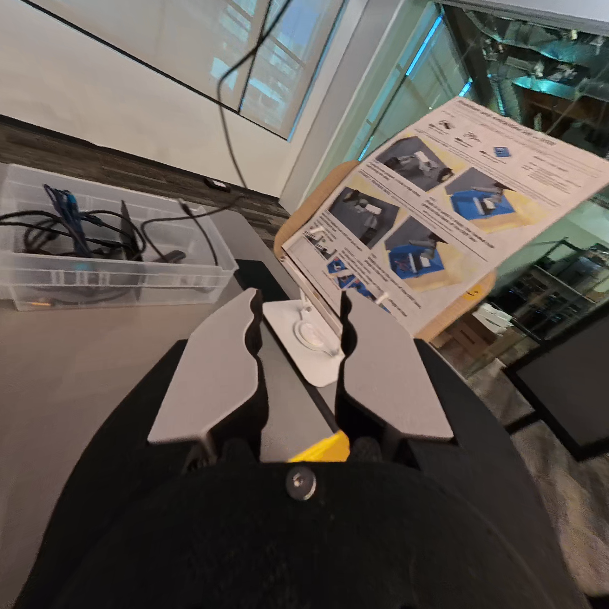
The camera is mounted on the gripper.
### How far is the printed sheet at 445,211 from me, looking through this camera? I need it in cm.
Around 37.9 centimeters.

### which one closer to camera, the counter at 82,346 or the spot at pixel 299,170?
The counter at 82,346.

### Depth of the spot at pixel 227,118 from the viewer? I need it in cm.
Around 263.4 centimeters.

### What's the camera's distance to the spot at pixel 68,550? I need it in cm.
Around 4.5 centimeters.

### What's the depth to the spot at pixel 214,556? I need it in cm.
Around 4.1 centimeters.

### Are the camera and the spot at pixel 2,514 separated by more than 10 centimeters? Yes or no?
Yes.

